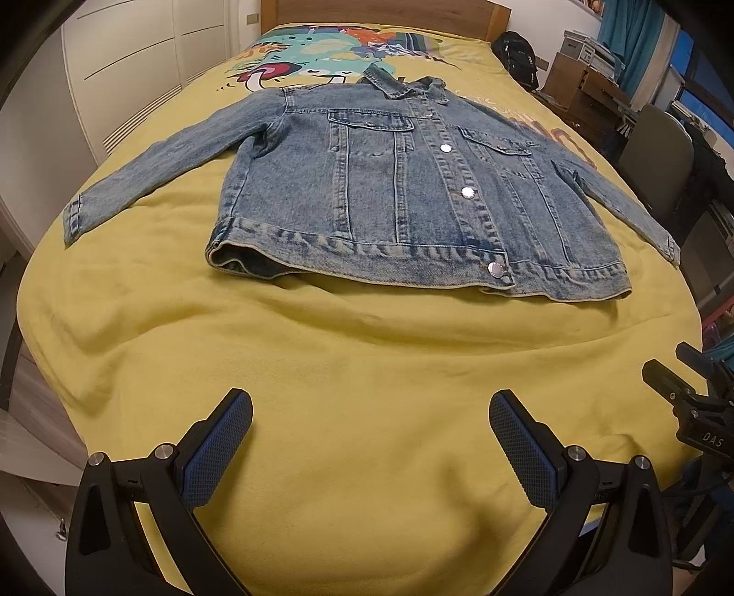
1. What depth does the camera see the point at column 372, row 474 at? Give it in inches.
roughly 6.3 inches
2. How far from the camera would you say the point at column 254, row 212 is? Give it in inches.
roughly 9.9 inches
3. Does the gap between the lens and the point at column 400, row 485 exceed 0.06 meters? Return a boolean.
true
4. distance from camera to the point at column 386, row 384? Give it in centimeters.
roughly 19.9 centimeters
